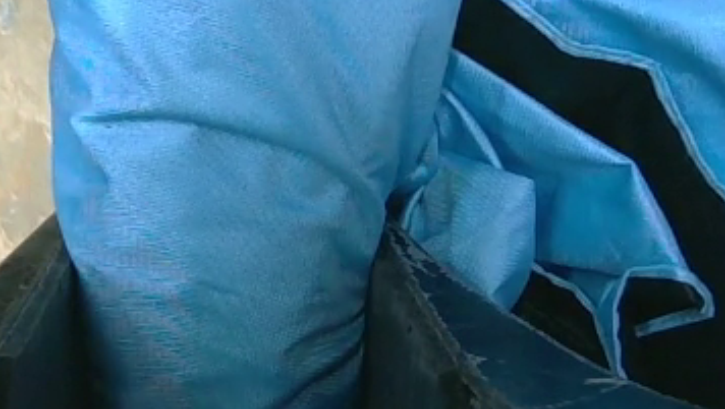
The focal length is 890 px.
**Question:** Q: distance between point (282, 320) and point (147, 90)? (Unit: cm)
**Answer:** 3.3 centimetres

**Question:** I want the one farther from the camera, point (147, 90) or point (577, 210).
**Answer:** point (577, 210)

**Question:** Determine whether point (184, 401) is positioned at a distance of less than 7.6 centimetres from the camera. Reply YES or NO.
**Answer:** NO

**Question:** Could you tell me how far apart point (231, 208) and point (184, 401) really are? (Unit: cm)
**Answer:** 2.6 centimetres

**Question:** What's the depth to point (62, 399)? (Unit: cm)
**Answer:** 10.8 centimetres

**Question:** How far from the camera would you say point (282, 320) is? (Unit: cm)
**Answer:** 11.1 centimetres

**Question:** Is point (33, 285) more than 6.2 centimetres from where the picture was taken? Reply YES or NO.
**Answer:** YES

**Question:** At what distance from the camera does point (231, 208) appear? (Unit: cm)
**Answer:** 10.3 centimetres

